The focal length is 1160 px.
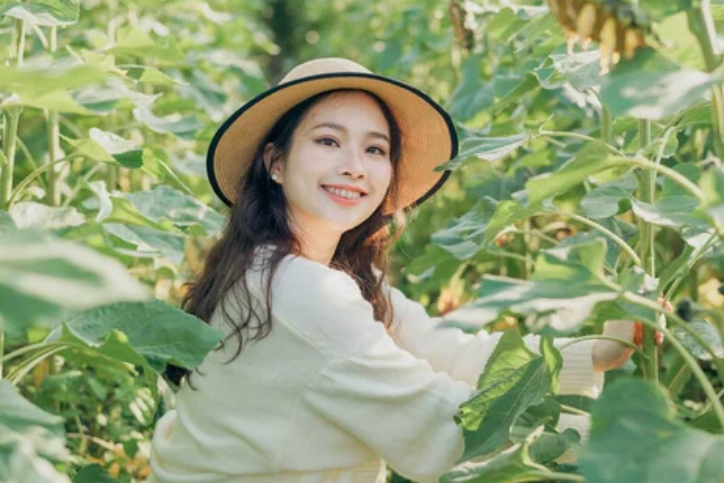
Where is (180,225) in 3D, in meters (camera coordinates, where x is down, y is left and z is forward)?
(-0.03, 0.33, 2.13)

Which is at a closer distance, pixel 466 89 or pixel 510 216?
pixel 510 216

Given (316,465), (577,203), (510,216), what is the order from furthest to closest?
(577,203)
(316,465)
(510,216)

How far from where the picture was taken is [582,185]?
9.44 ft

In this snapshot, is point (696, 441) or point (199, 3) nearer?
point (696, 441)

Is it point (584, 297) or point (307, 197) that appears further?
point (307, 197)

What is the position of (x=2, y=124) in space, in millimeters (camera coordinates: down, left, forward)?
(-237, 728, 2346)

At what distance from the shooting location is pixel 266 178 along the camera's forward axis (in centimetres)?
222

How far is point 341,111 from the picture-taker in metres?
2.11

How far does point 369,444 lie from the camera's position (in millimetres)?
1761

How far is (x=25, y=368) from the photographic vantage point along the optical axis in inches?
63.9

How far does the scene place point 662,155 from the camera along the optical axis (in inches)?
72.9

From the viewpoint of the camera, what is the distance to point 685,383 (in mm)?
2845

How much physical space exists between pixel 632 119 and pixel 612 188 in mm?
424

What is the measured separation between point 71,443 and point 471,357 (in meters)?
1.16

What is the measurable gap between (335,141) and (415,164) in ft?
0.79

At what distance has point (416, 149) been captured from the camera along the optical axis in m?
2.26

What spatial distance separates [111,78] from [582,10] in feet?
3.82

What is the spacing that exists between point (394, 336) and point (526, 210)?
798 mm

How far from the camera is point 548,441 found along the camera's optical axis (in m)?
1.56

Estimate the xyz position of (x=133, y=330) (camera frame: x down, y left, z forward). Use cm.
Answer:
(11, 29, 148)

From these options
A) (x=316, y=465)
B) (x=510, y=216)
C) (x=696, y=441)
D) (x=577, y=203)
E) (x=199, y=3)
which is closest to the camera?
(x=696, y=441)

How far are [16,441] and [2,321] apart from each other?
318 mm
